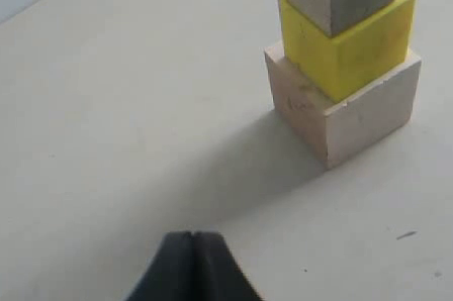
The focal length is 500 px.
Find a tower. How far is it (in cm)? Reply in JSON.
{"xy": [343, 68], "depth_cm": 31.7}
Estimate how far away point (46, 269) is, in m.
0.425
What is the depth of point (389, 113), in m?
0.383
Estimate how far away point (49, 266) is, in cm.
42.6
